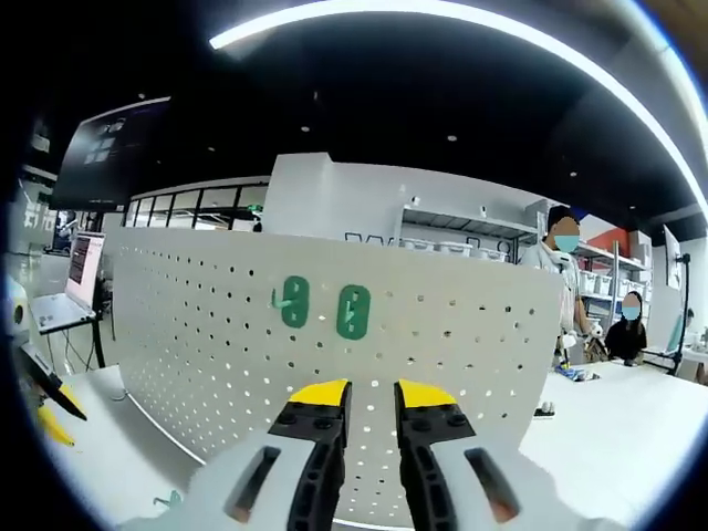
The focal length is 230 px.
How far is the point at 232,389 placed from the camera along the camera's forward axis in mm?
201

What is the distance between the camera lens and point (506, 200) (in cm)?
253.3

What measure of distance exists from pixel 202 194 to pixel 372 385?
5025 mm

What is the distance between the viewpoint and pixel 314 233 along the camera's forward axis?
8.648ft

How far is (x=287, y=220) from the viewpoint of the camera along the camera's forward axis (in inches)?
104.46

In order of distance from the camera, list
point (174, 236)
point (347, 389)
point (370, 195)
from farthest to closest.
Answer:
point (370, 195) > point (174, 236) > point (347, 389)

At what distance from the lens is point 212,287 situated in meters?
0.208

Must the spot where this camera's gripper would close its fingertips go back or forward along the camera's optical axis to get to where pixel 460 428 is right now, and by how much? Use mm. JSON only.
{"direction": "back", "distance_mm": 66}

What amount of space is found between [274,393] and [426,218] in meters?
2.319

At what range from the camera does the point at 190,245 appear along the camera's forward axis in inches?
8.51

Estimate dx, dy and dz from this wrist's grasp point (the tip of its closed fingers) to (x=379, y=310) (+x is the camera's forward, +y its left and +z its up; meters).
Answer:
(0.056, 0.001, 0.025)

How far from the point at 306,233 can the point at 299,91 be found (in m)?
1.618

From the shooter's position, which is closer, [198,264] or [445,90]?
[198,264]

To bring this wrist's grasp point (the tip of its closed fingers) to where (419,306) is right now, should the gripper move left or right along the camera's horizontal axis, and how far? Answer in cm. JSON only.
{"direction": "right", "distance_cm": 3.0}

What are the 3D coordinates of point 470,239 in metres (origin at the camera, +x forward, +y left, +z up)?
(2.596, -1.233, 0.384)

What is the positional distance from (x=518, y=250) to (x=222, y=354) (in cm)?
311.8

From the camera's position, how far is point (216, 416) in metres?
0.204

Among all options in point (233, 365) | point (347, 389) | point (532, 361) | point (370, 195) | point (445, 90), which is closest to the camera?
point (347, 389)

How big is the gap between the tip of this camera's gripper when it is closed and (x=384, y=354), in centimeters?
5.5

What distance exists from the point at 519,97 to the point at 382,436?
2.389 meters

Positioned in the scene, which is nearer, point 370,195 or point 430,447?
point 430,447

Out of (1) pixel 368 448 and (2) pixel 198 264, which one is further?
(2) pixel 198 264

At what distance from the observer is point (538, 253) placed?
1136mm

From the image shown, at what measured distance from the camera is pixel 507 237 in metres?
2.476

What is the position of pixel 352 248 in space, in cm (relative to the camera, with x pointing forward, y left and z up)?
(18.9, 1.2, 1.9)

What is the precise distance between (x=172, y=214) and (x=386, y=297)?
5.789m

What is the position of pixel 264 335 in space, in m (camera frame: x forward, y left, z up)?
(0.196, 0.095, -0.060)
